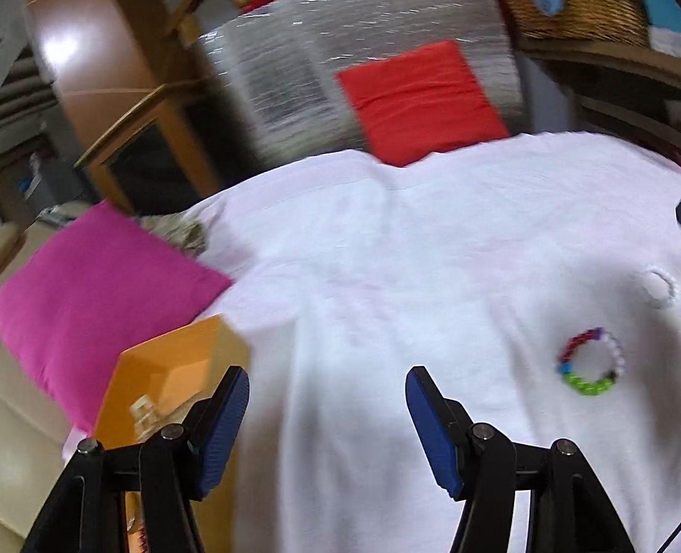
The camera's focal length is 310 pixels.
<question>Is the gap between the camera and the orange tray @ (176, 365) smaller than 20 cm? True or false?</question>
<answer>False.</answer>
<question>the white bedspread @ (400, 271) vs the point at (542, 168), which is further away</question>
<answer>The point at (542, 168).</answer>
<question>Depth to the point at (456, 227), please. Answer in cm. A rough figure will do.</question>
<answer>38 cm.</answer>
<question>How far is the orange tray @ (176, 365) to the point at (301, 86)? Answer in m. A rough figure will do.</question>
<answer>0.87 m.</answer>
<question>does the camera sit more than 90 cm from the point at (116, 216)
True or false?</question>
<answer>False.</answer>
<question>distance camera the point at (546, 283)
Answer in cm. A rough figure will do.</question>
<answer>25 cm.</answer>
